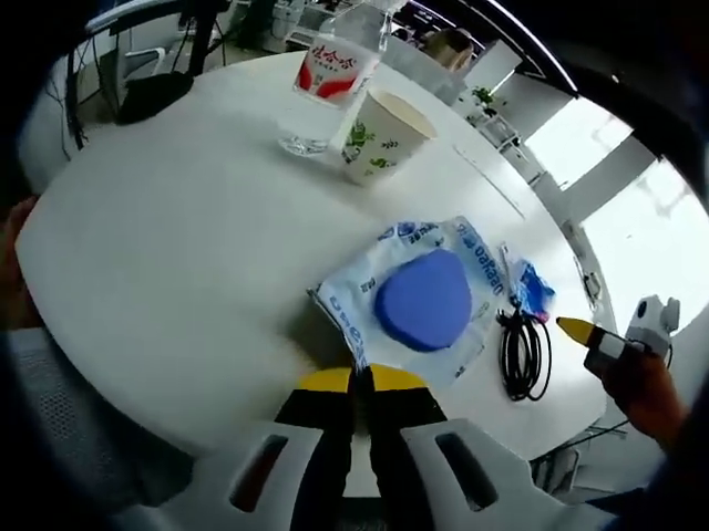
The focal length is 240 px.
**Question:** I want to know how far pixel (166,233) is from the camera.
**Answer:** 11.0 cm

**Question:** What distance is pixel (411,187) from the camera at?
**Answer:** 26.4 cm

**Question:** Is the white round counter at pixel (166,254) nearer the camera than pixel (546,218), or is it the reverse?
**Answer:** The white round counter at pixel (166,254)

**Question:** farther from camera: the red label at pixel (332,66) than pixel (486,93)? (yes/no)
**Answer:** No

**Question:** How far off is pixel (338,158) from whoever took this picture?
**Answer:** 22.2 cm

